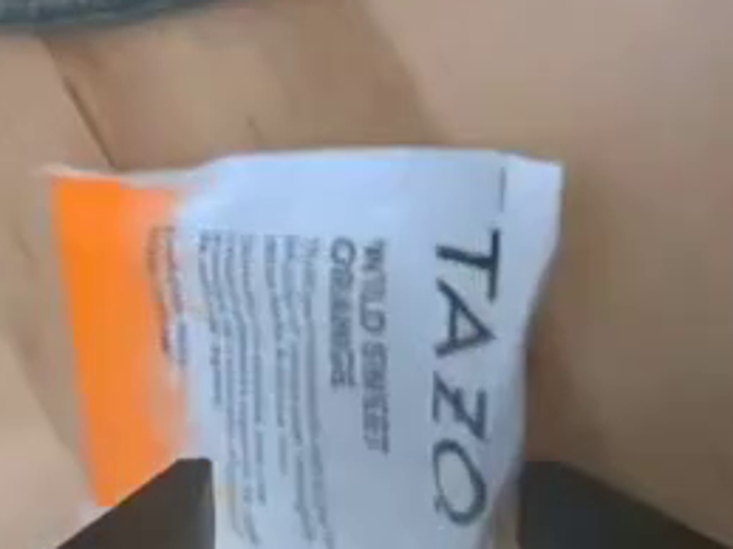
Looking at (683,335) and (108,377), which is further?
(108,377)

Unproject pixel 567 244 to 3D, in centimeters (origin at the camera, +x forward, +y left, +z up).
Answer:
(9.9, -2.1, 0.3)

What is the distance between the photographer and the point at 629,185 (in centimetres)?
9.4

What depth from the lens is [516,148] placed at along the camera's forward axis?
0.326 feet

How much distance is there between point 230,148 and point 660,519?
69 mm

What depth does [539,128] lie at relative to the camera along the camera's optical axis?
0.10 meters

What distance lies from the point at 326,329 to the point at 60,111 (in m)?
0.06

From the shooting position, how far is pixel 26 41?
13.6cm

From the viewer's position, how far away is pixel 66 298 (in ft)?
0.48

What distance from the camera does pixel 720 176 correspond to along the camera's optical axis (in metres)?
0.09

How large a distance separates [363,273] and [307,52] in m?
0.03

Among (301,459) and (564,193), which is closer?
(564,193)

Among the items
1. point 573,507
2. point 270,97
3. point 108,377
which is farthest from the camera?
point 108,377

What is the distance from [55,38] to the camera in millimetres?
132

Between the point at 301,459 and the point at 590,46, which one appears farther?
the point at 301,459

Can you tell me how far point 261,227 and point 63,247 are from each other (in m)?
0.04

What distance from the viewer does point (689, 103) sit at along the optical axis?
0.293 feet

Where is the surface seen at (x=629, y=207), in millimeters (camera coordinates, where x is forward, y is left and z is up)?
(95, -26, 7)

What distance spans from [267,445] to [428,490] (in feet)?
0.08

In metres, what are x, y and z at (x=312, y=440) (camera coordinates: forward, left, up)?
(0.119, 0.007, -0.022)

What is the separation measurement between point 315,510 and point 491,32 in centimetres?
6.5

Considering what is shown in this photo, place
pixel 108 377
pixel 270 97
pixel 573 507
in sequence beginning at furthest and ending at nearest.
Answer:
pixel 108 377 > pixel 270 97 > pixel 573 507

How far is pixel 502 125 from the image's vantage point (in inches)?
3.94
